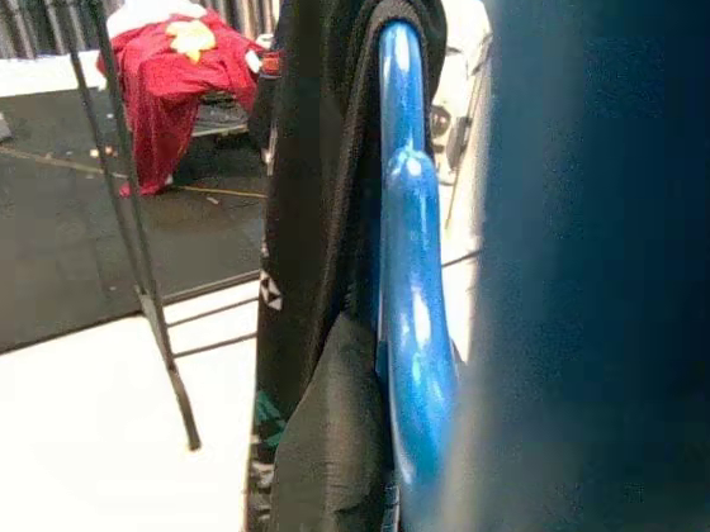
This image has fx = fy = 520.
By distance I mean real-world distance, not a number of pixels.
The estimated distance from point (604,210) to point (618,430) is 3 cm.
Between point (618,430) and point (133,435), the one that lies farther from the camera is point (133,435).
The distance separating point (542,141) and point (545,266) is roughly 2 cm.
Comparing how far point (50,469) and point (604,210) are from the camera, the farther is point (50,469).
The depth of point (17,332) is 122 cm.
Point (542,141) has a depth from the camera of 7 cm.
From the viewpoint of this photo, point (545,266) is 8 cm away.
